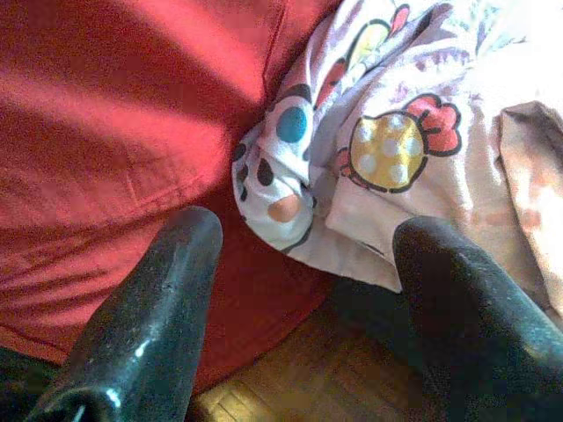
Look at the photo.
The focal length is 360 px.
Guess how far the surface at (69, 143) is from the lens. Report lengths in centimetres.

16.3 cm

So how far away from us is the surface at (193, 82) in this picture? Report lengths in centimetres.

19.7 cm

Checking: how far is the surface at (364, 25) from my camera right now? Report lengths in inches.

11.8 in

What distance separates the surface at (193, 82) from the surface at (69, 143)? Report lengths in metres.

0.072 m

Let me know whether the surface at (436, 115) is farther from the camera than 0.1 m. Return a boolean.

true

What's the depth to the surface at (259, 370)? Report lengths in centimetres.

60.6 cm

